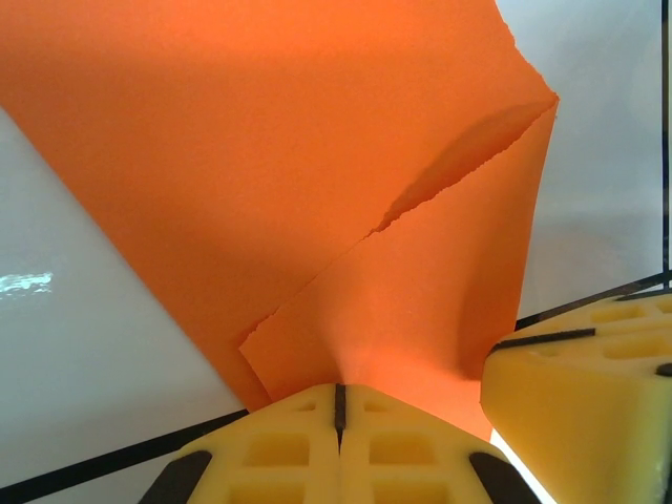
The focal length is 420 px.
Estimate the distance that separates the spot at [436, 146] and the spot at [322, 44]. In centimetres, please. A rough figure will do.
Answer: I get 4 centimetres.
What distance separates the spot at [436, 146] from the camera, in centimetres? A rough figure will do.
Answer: Roughly 10 centimetres from the viewpoint.
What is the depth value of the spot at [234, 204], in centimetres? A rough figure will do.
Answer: Depth: 8 centimetres.
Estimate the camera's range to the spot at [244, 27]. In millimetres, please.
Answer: Approximately 79 millimetres.
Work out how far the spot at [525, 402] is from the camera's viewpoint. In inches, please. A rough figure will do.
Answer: Depth: 3 inches.
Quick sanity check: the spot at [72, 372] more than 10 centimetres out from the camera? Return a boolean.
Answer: False
